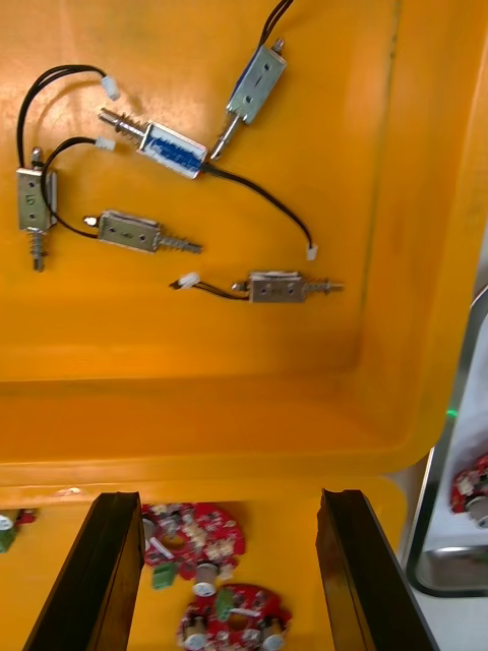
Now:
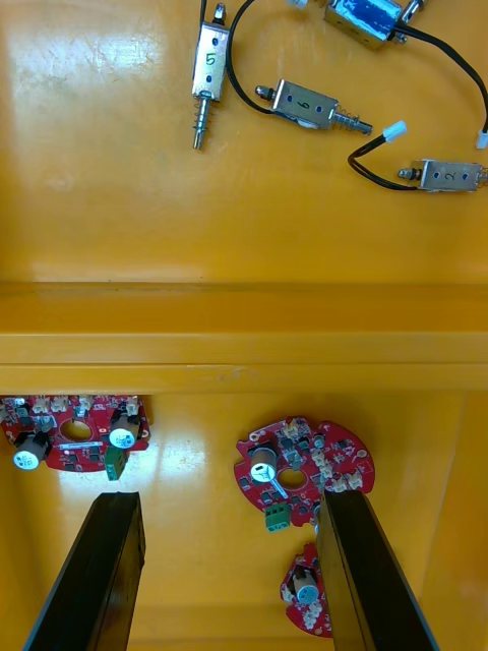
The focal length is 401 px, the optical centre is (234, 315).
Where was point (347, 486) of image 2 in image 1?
[220, 551]
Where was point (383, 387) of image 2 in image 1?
[204, 497]
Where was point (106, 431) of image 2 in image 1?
out of view
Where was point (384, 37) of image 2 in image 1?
[194, 174]
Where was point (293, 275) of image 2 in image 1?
[149, 371]
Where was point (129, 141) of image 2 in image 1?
out of view
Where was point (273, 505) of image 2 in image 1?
[161, 563]
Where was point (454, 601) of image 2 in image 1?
[330, 643]
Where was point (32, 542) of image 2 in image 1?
out of view
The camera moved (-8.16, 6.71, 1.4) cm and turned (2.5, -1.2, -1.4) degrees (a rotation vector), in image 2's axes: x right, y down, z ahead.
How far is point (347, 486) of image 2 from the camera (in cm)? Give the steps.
In image 1: (220, 551)
Lens distortion: small
Corrected for the turn = (220, 551) rotated by (-2.5, 1.2, 1.4) degrees = (222, 575)
Shift in x = 222 - 347 = -125 px
Pixels from centre = 222 - 234 = -12 px
Depth = (focal length × move right - pixels from centre × move ahead) / shift = (401 × (-8.16) - (-12) × 1.4) / (-125) = (-3272.16 - (-16.8)) / (-125) = -3255.36 / (-125) = 26.0 cm
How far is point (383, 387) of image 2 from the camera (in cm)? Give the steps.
In image 1: (204, 497)
Lens distortion: small
Corrected for the turn = (204, 497) rotated by (-2.5, 1.2, 1.4) degrees = (207, 518)
Shift in x = 207 - 383 = -176 px
Pixels from centre = 207 - 234 = -27 px
Depth = (focal length × move right - pixels from centre × move ahead) / shift = (401 × (-8.16) - (-27) × 1.4) / (-176) = (-3272.16 - (-37.8)) / (-176) = -3234.36 / (-176) = 18.4 cm
